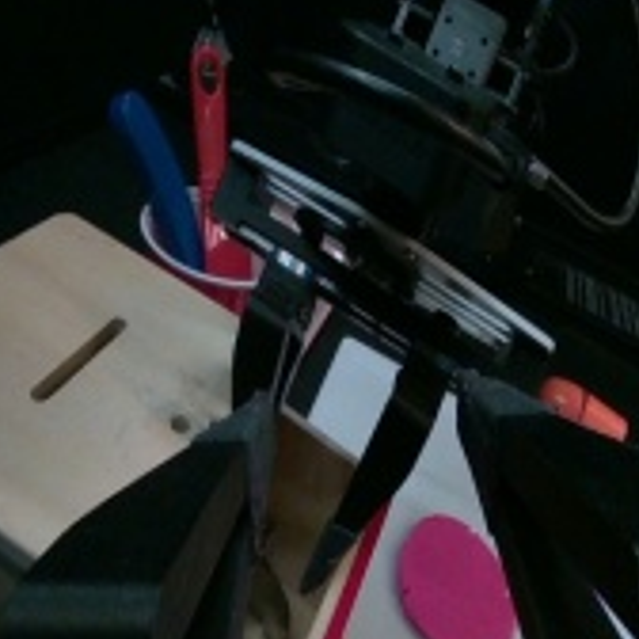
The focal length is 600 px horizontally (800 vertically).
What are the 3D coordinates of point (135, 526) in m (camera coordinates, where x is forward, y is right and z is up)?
(0.088, -0.027, -0.023)

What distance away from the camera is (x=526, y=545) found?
4.53 inches

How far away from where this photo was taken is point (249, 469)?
12.0 centimetres

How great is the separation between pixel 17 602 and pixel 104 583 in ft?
0.034

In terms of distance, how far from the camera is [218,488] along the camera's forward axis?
9.9cm

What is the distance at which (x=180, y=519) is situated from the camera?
0.294ft

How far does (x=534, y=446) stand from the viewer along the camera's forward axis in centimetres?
10.2

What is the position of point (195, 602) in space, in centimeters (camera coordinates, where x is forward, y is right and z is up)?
(8.9, -1.8, -3.2)

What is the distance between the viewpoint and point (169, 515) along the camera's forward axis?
91mm

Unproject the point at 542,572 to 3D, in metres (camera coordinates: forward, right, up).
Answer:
(0.112, 0.043, -0.036)

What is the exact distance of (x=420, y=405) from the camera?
0.776 feet

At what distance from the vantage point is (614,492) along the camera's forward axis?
8.5cm

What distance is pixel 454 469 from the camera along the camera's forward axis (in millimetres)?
460
